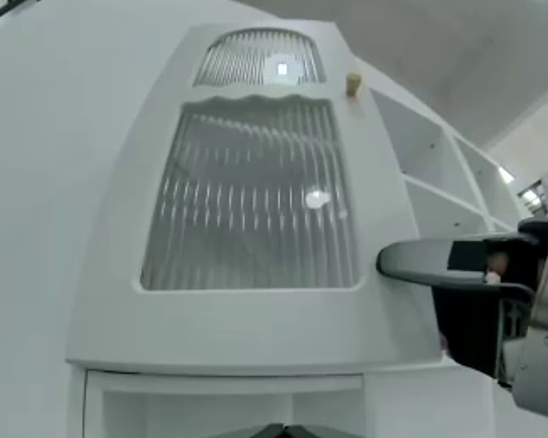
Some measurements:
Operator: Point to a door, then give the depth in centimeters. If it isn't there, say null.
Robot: 247,192, 23.5cm
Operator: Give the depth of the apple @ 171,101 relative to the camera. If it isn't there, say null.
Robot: null
